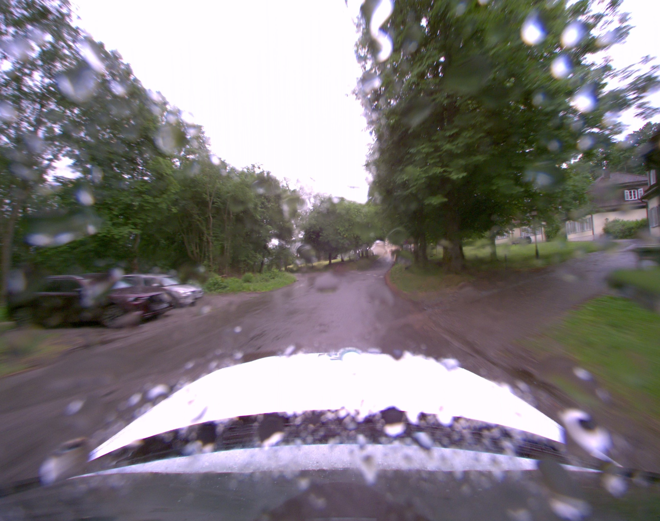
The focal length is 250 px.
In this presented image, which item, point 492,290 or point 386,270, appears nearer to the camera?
point 492,290

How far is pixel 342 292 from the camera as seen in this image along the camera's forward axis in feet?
41.7

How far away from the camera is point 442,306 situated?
7.68 m

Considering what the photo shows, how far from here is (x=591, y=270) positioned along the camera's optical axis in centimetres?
929

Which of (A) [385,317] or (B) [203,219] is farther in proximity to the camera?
(B) [203,219]

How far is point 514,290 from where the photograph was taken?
817 cm

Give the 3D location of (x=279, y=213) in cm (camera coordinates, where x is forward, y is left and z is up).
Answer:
(3563, 793, 656)

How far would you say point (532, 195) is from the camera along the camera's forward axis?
15.7 metres

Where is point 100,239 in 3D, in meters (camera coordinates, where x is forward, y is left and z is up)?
(18.15, 17.22, 1.44)

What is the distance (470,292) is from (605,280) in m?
3.59

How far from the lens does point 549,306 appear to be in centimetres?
586

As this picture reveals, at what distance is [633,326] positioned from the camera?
4.14 meters

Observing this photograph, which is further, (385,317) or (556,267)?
(556,267)

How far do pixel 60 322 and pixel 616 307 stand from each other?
14.9 meters

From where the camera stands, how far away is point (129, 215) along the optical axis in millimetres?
22624

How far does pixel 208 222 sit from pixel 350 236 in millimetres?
31291

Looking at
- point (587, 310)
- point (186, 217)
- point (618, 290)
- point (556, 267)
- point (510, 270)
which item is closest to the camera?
point (587, 310)

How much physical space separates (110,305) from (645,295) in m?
14.5

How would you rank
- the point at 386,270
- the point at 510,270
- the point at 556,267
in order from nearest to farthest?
the point at 556,267
the point at 510,270
the point at 386,270

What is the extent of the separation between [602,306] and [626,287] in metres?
2.33

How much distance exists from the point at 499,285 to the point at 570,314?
13.6 feet

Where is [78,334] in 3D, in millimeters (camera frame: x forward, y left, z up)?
(7457, 7724, -2239)

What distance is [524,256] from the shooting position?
66.5 feet
